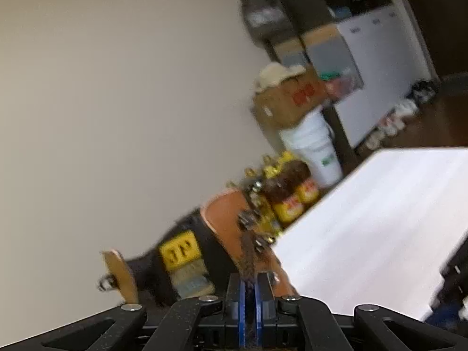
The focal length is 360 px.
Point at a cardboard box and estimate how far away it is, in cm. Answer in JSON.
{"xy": [280, 107], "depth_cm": 205.9}
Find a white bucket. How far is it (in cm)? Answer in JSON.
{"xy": [309, 139], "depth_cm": 211.6}
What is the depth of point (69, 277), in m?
1.53
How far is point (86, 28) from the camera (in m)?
1.55
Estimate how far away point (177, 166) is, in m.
1.89
